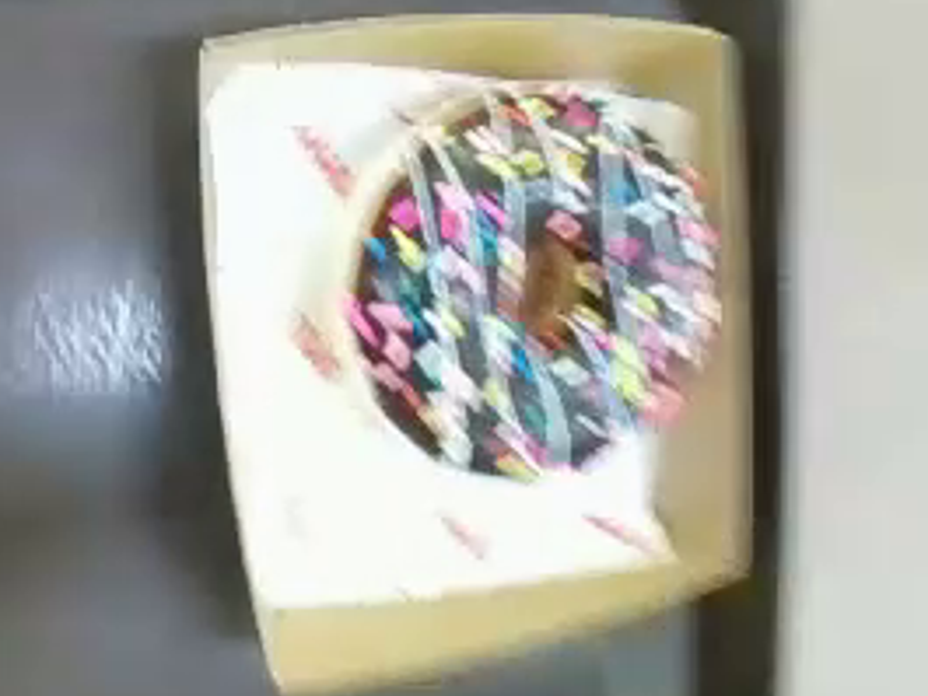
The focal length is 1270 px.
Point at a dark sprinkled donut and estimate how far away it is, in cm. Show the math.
Position in the image: (534, 278)
Edges: (477, 470), (602, 95)
Apparent size = √((602 − 477)² + (470 − 95)²) = 395 px
True size ≈ 9.2 cm
Distance from the camera = focal length × true size / apparent size = 1270 × 9.2 / 395 = 29.6 cm
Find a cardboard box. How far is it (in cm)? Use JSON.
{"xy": [348, 645], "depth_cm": 28.8}
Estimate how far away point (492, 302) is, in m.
0.28
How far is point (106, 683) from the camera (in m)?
0.29
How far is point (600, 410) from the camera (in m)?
0.30
